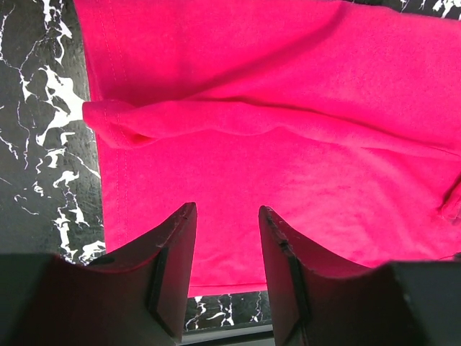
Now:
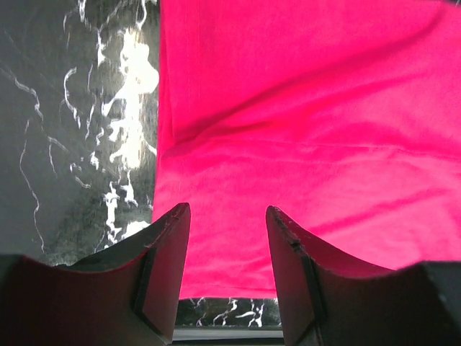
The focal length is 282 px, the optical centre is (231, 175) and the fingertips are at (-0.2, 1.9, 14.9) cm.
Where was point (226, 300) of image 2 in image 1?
[194, 304]
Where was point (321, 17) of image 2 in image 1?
[235, 20]
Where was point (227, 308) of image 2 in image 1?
[197, 312]
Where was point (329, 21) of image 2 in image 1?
[243, 23]
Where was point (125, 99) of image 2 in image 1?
[58, 128]
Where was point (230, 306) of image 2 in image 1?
[199, 310]
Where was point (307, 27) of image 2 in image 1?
[225, 29]
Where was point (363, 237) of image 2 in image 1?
[313, 226]
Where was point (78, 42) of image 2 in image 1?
[1, 81]
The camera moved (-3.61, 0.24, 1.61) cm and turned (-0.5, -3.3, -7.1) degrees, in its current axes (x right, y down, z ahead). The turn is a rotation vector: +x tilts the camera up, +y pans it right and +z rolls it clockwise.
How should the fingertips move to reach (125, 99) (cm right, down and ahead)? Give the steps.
In image 1: (58, 128)
Lens distortion: small
Without the rotation = (58, 128) rotated by (0.5, 3.3, 7.1) degrees = (86, 108)
Disparity in x = 86 - 125 = -39 px
Pixels from centre = 86 - 231 = -145 px
Depth = (focal length · move right - pixels from centre · move ahead) / disparity = (282 · (-3.61) - (-145) · 1.61) / (-39) = (-1018.02 - (-233.45)) / (-39) = -784.57 / (-39) = 20.1 cm
Right of the camera = (x - centre x) · depth / focal length = (125 - 231) · 20.1 / 282 = -7.6 cm
Down from the camera = (y - centre y) · depth / focal length = (99 - 175) · 20.1 / 282 = -5.4 cm
From the fingertips = (right, down, depth) - fingertips = (-7.6, -5.4, 20.1) - (-0.2, 1.9, 14.9) = (-7.4, -7.3, 5.2) cm
Would closing now pinch that exact spot? no
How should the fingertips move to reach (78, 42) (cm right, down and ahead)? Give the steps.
In image 1: (1, 81)
Lens distortion: small
Without the rotation = (1, 81) rotated by (0.5, 3.3, 7.1) degrees = (39, 57)
Disparity in x = 39 - 78 = -39 px
Pixels from centre = 39 - 231 = -192 px
Depth = (focal length · move right - pixels from centre · move ahead) / disparity = (282 · (-3.61) - (-192) · 1.61) / (-39) = (-1018.02 - (-309.12)) / (-39) = -708.9 / (-39) = 18.2 cm
Right of the camera ≈ -10.0 cm
Down from the camera ≈ -8.7 cm
From the fingertips = (right, down, depth) - fingertips = (-10.0, -8.7, 18.2) - (-0.2, 1.9, 14.9) = (-9.8, -10.6, 3.3) cm
Would closing now pinch that exact spot? no
